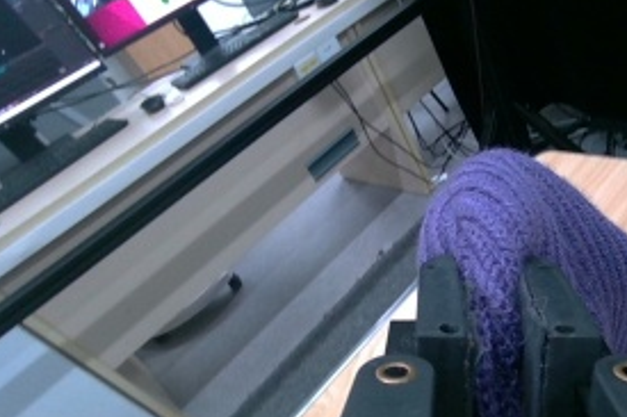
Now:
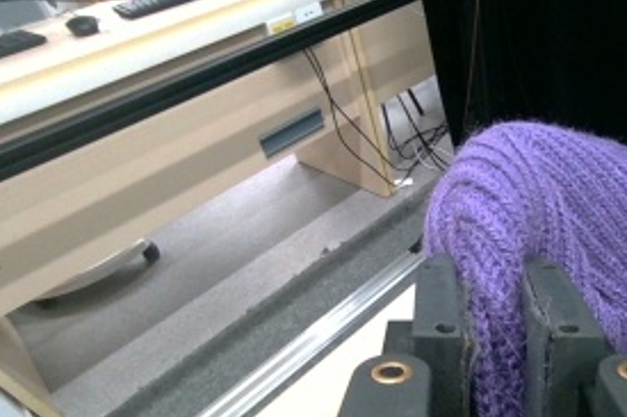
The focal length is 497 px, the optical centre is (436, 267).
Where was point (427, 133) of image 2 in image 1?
[454, 128]
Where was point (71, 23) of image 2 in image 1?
[145, 104]
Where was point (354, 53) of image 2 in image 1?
[373, 72]
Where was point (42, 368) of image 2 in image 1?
[170, 390]
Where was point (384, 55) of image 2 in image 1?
[400, 68]
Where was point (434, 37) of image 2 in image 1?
[439, 45]
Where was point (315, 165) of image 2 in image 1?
[359, 178]
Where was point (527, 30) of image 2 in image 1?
[524, 17]
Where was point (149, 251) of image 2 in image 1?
[233, 281]
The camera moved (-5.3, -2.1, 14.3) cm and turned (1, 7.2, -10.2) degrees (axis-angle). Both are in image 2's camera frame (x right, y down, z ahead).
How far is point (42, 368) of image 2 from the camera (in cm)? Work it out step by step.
In image 1: (170, 390)
Lens distortion: small
Corrected for the turn = (170, 390) rotated by (-1, -7.2, 10.2) degrees = (62, 351)
Disparity in x = 62 - 42 = 20 px
Pixels from centre = 62 - 436 = -374 px
Depth = (focal length * move right - pixels from centre * move ahead) / disparity = (497 * (-5.3) - (-374) * 14.3) / 20 = (-2634.1 - (-5348.2)) / 20 = 2714.1 / 20 = 135.7 cm
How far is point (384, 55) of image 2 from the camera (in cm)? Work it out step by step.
In image 1: (400, 68)
Lens distortion: small
Corrected for the turn = (400, 68) rotated by (-1, -7.2, 10.2) degrees = (373, 67)
Disparity in y = 67 - 55 = 12 px
Pixels from centre = 67 - 267 = -200 px
Depth = (focal length * move down - pixels from centre * move ahead) / disparity = (497 * (-2.1) - (-200) * 14.3) / 12 = (-1043.7 - (-2860)) / 12 = 1816.3 / 12 = 151.4 cm
